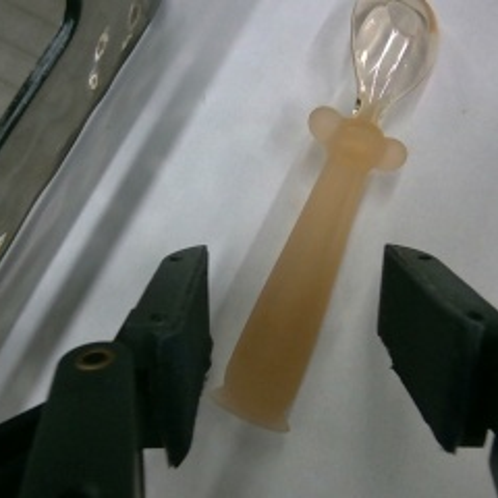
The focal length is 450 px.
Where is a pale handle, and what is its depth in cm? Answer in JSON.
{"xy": [258, 391], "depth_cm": 10.8}
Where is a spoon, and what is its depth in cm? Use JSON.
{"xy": [393, 23], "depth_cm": 13.5}
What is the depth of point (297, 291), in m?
0.111
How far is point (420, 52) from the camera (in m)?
0.134
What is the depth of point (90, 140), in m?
0.123
